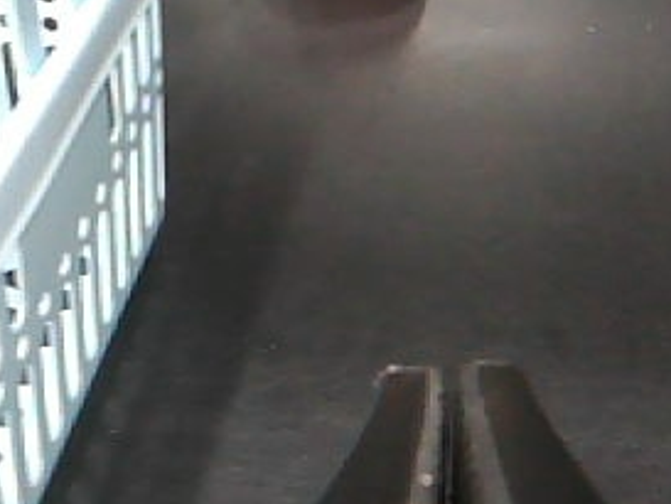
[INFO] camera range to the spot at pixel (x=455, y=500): 10.1 centimetres
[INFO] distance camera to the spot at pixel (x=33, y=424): 36.5 centimetres
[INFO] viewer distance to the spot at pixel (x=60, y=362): 37.6 centimetres
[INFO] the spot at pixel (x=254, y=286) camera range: 46.7 centimetres
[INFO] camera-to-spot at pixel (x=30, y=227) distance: 32.3 centimetres
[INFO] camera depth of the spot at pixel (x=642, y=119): 54.6 centimetres
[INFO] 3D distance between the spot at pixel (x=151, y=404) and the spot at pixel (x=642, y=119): 26.2 centimetres
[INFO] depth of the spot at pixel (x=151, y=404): 42.3 centimetres
